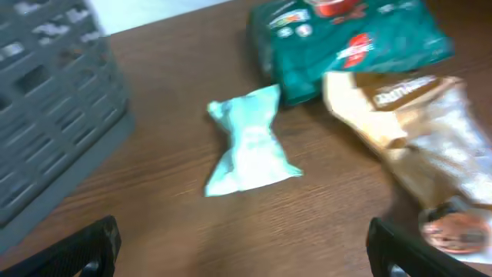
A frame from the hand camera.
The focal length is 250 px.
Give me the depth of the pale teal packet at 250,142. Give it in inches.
9 in
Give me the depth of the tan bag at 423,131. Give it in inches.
9 in
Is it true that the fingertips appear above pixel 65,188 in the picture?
no
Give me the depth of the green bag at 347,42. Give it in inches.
11 in
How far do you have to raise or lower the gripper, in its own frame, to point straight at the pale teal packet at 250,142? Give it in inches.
down 1 in
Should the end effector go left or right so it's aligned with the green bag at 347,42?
right
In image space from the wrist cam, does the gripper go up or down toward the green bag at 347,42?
up
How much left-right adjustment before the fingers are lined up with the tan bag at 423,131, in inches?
right 6 in
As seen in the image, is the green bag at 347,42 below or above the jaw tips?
above
